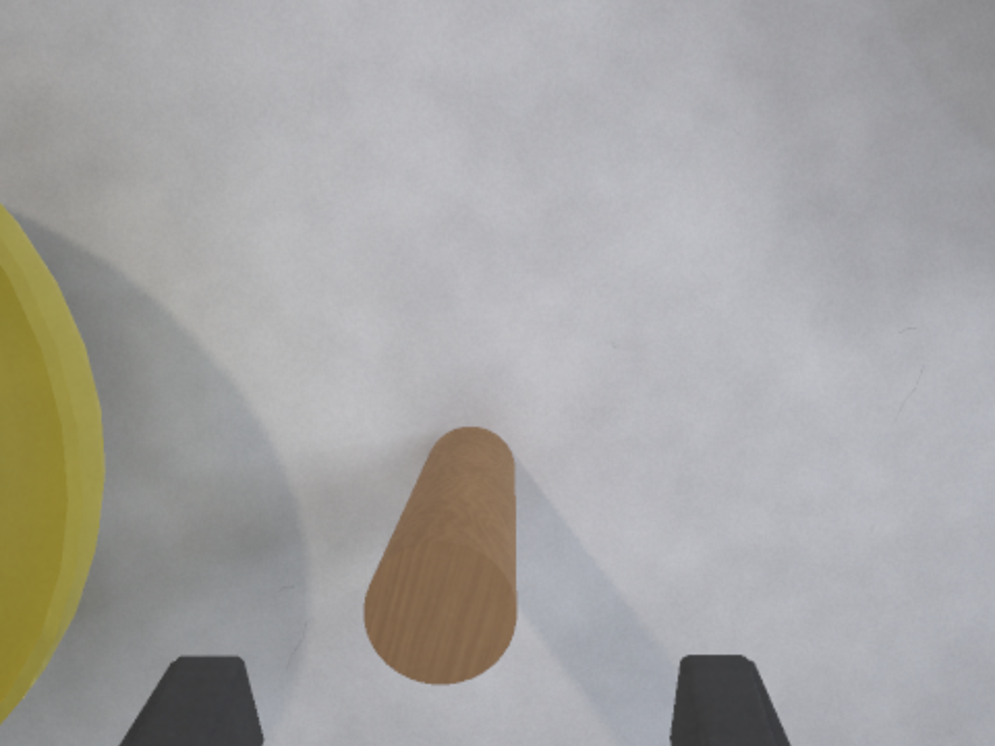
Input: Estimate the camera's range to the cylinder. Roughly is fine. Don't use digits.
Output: twelve centimetres
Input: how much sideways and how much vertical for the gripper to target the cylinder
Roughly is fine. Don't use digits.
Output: zero centimetres left, two centimetres up
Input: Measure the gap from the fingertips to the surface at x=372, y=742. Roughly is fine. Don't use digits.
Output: twelve centimetres
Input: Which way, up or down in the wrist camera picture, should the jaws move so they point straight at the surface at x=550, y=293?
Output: up
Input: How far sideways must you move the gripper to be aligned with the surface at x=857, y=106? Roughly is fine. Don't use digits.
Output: ten centimetres right
